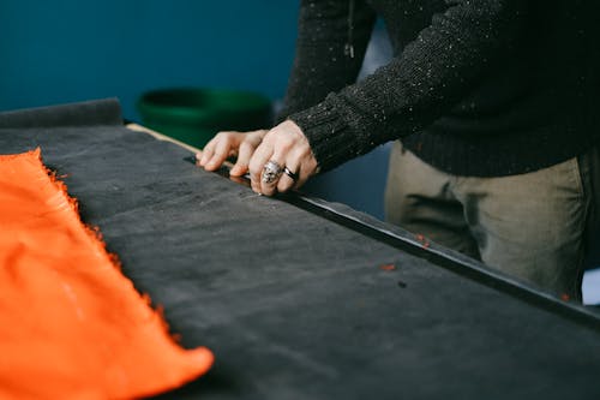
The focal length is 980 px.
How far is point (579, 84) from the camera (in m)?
1.628
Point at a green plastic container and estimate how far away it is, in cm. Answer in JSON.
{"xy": [203, 112], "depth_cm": 276.0}
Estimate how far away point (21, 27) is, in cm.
291.8
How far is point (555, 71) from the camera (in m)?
1.614
